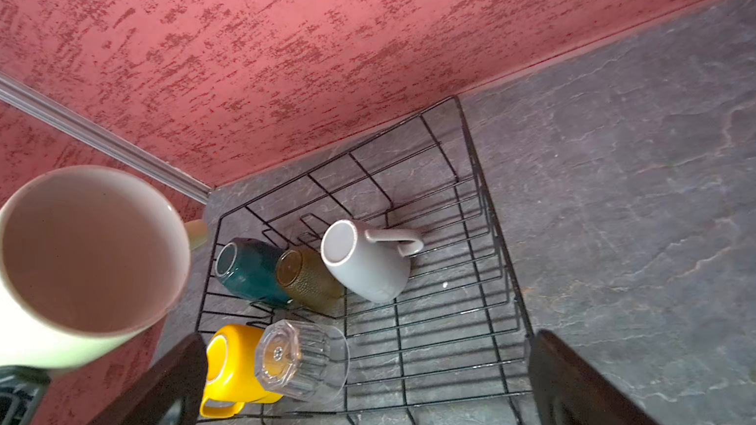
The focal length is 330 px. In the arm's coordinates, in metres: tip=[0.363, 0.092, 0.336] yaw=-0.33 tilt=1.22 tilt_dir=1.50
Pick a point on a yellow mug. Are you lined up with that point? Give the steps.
Yellow mug: pixel (232, 383)
Going straight down, the gripper lands at: (563, 424)
Offset right in the picture ≈ -0.327 m
Offset up in the picture ≈ 0.036 m
Picture right, in the arm's axes = (cos(yaw), sin(yaw)) = (cos(-0.33), sin(-0.33)) = (0.946, -0.324)
Picture up, in the arm's axes = (-sin(yaw), cos(yaw)) = (0.324, 0.946)
Move = offset right × picture right + offset up × picture up = -0.327 × (0.946, -0.324) + 0.036 × (0.324, 0.946) = (-0.298, 0.140) m
Goal = tip + move = (0.363, 0.092) + (-0.298, 0.140) = (0.065, 0.232) m
Length of the move = √((-0.298)² + 0.140²) = 0.329 m
Lined up (within 0.02 m)? 0.329 ≥ 0.02, so no
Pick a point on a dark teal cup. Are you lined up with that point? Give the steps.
Dark teal cup: pixel (245, 266)
Going straight down, the gripper lands at: (563, 424)
Offset right in the picture ≈ -0.326 m
Offset up in the picture ≈ 0.164 m
Picture right, in the arm's axes = (cos(yaw), sin(yaw)) = (cos(-0.33), sin(-0.33)) = (0.946, -0.324)
Picture up, in the arm's axes = (-sin(yaw), cos(yaw)) = (0.324, 0.946)
Move = offset right × picture right + offset up × picture up = -0.326 × (0.946, -0.324) + 0.164 × (0.324, 0.946) = (-0.255, 0.261) m
Goal = tip + move = (0.363, 0.092) + (-0.255, 0.261) = (0.108, 0.353) m
Length of the move = √((-0.255)² + 0.261²) = 0.365 m
Lined up (within 0.02 m)? 0.365 ≥ 0.02, so no
